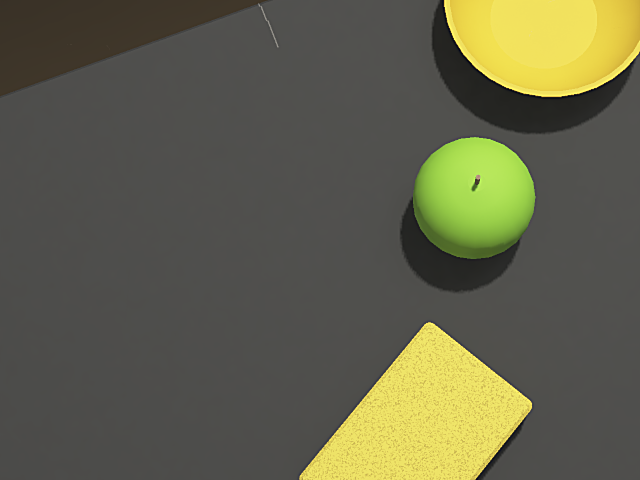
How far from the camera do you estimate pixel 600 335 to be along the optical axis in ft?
2.50

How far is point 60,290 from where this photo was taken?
78.3cm

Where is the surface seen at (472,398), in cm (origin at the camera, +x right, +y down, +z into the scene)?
(8.0, 8.3, 73.1)

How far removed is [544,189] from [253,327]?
0.18 metres

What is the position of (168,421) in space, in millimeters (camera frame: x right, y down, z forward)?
(-82, 99, 762)

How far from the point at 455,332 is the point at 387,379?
2.14 inches

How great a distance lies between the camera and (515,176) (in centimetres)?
73.0

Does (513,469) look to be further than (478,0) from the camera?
No

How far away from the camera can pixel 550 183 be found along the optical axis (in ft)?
2.57

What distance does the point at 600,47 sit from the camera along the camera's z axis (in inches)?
31.25

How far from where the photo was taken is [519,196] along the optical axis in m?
0.73

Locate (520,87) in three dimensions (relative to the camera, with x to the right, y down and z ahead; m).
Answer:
(0.109, -0.083, 0.763)

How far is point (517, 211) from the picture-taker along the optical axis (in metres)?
0.73

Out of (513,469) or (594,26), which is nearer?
(513,469)

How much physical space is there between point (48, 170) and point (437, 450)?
0.27 m

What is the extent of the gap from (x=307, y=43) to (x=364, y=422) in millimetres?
226

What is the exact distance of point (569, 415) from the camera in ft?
2.47

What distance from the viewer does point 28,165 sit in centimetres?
80.1

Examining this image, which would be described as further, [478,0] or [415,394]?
[478,0]

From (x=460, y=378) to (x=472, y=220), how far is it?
8.3 cm

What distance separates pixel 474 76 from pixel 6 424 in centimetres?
32.6
